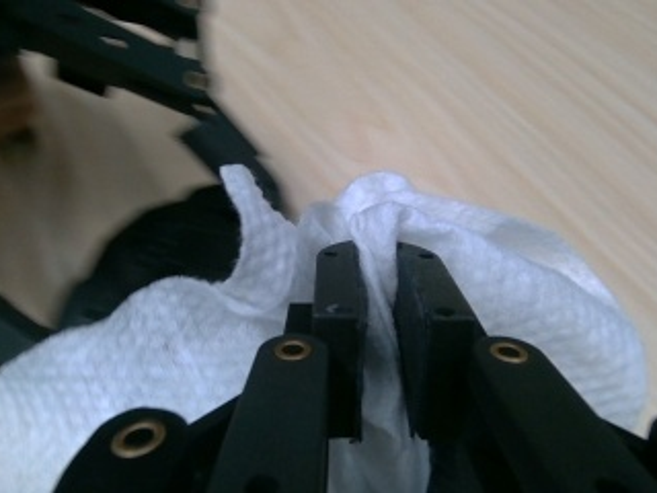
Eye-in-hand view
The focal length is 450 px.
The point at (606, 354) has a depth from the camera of 0.097 meters.
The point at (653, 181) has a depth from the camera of 0.190 meters.
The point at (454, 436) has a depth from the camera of 0.074 meters.
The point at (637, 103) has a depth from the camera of 0.215 meters.
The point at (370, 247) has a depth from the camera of 0.096 meters.
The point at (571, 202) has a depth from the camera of 0.183 meters.
